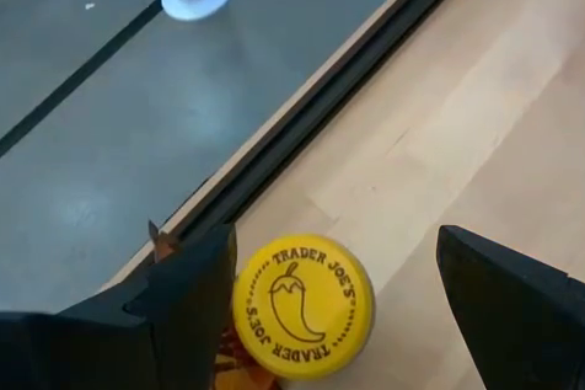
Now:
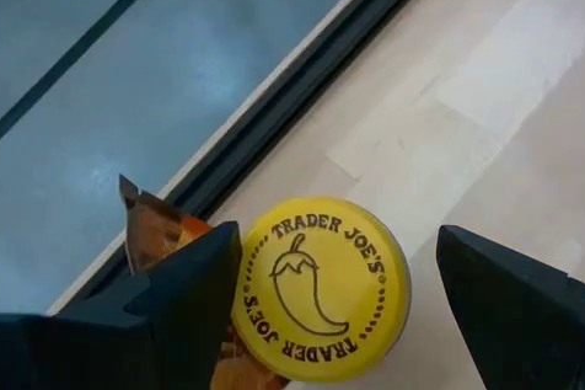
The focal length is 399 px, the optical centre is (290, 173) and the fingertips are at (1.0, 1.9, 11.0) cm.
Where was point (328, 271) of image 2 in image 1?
[313, 292]
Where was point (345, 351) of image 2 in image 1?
[321, 354]
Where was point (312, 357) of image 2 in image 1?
[295, 358]
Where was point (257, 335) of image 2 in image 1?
[254, 337]
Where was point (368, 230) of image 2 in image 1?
[345, 264]
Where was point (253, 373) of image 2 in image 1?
[250, 383]
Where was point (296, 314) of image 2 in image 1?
[286, 323]
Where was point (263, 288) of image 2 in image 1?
[262, 301]
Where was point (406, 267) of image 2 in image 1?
[372, 294]
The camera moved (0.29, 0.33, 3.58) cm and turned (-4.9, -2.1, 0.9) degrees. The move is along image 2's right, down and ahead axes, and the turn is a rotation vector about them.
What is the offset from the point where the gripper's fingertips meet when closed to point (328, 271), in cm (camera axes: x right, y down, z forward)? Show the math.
Same point in image 1: (313, 292)
Lens distortion: small
Without the rotation = (313, 292) rotated by (4.9, 2.1, -0.9) degrees = (329, 255)
Parallax in y = 255 - 271 = -16 px
Pixels from centre = 255 - 173 = 82 px
Depth = (focal length × move down - pixels from centre × move ahead) / parallax = (399 × 0.33 - 82 × 3.58) / (-16) = (131.67 - 293.56) / (-16) = -161.89 / (-16) = 10.1 cm
Right of the camera = (x - centre x) × depth / focal length = (328 - 290) × 10.1 / 399 = 1.0 cm
Down from the camera = (y - centre y) × depth / focal length = (271 - 173) × 10.1 / 399 = 2.5 cm
From the fingertips = (right, down, depth) - fingertips = (1.0, 2.5, 10.1) - (1.0, 1.9, 11.0) = (0.0, 0.6, -0.9) cm
Between the fingers? yes
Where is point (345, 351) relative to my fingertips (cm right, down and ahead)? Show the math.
Same point in image 1: (321, 354)
Lens distortion: small
Without the rotation = (321, 354) rotated by (4.9, 2.1, -0.9) degrees = (337, 314)
Parallax in y = 314 - 351 = -37 px
Pixels from centre = 314 - 173 = 141 px
Depth = (focal length × move down - pixels from centre × move ahead) / parallax = (399 × 0.33 - 141 × 3.58) / (-37) = (131.67 - 504.78) / (-37) = -373.11 / (-37) = 10.1 cm
Right of the camera = (x - centre x) × depth / focal length = (345 - 290) × 10.1 / 399 = 1.4 cm
Down from the camera = (y - centre y) × depth / focal length = (351 - 173) × 10.1 / 399 = 4.5 cm
From the fingertips = (right, down, depth) - fingertips = (1.4, 4.5, 10.1) - (1.0, 1.9, 11.0) = (0.4, 2.6, -0.9) cm
Between the fingers? no
